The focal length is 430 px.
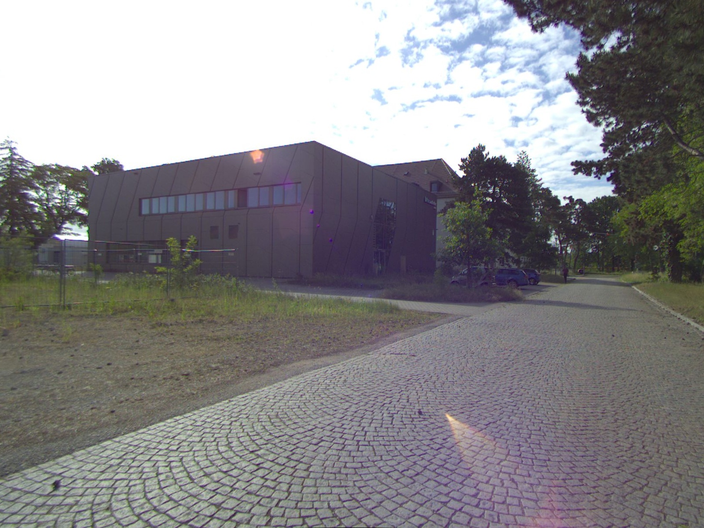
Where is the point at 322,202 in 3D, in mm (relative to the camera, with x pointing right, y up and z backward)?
(-2267, 4549, -33581)

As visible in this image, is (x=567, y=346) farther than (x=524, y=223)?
No

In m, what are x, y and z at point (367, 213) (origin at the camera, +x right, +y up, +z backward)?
(1.39, 4.48, -39.97)

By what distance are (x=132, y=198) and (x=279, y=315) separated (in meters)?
38.3

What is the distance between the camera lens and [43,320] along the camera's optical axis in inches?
368

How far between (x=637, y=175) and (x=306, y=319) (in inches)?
524

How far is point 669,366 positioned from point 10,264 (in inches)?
1371

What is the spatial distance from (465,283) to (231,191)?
71.3 feet

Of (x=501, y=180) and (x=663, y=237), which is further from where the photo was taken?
(x=501, y=180)

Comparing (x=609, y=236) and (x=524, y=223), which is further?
(x=524, y=223)

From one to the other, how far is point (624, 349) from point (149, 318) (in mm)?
10007

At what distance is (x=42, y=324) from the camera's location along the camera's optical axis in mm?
8677

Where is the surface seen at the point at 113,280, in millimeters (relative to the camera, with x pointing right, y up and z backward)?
(-11872, -816, -21522)

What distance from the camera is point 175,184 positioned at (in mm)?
39915

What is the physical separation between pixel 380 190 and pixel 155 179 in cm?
2142

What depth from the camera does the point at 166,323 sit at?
977 cm

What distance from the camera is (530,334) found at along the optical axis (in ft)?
31.0

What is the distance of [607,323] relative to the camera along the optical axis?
447 inches

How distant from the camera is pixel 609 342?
8655mm

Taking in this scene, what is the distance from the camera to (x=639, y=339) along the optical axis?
921cm

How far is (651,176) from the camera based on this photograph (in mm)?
16511

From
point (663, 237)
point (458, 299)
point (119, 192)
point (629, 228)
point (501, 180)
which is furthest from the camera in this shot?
point (501, 180)

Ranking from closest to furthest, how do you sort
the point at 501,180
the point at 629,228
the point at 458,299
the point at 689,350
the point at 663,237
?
1. the point at 689,350
2. the point at 458,299
3. the point at 663,237
4. the point at 629,228
5. the point at 501,180
